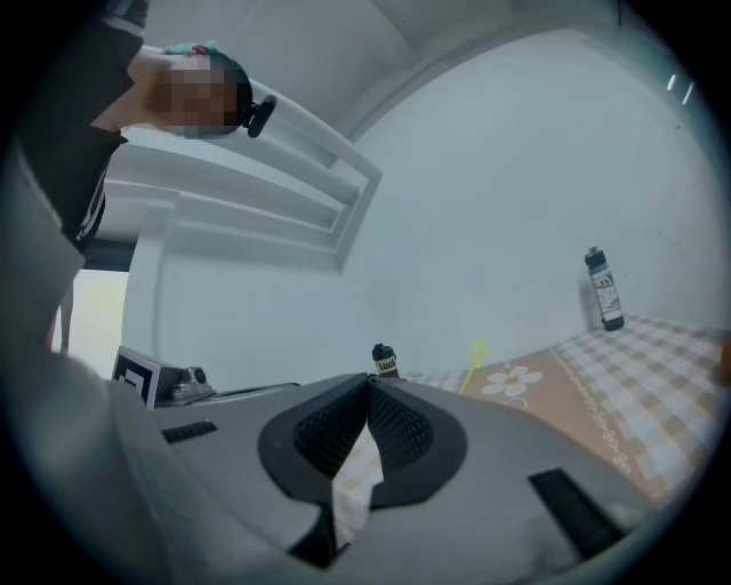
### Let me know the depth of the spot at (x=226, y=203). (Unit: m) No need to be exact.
About 0.73 m.

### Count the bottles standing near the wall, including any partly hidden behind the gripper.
Two

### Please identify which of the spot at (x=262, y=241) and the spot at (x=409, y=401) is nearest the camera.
The spot at (x=409, y=401).

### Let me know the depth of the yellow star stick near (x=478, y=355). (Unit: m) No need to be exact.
About 0.60 m.

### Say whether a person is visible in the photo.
Yes

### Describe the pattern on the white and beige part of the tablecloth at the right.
Checkered (gingham)

